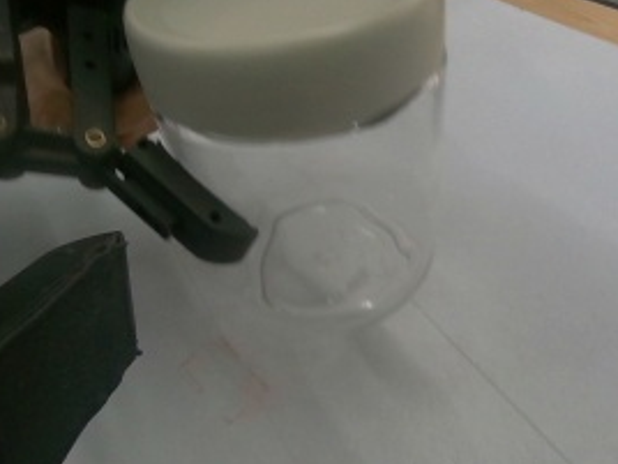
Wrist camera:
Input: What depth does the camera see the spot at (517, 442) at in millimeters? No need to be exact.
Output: 208
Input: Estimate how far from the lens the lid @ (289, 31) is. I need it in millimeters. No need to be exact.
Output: 103
